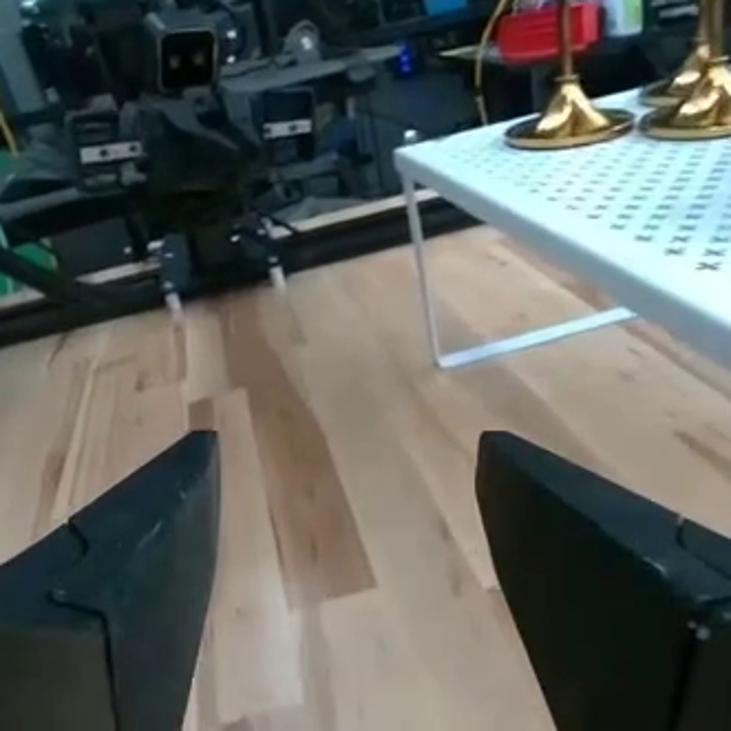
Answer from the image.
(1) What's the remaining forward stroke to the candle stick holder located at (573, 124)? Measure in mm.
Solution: Around 301 mm forward.
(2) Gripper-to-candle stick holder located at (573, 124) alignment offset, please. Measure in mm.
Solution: 137 mm right and 30 mm up, roughly.
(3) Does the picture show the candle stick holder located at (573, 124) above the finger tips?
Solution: Yes.
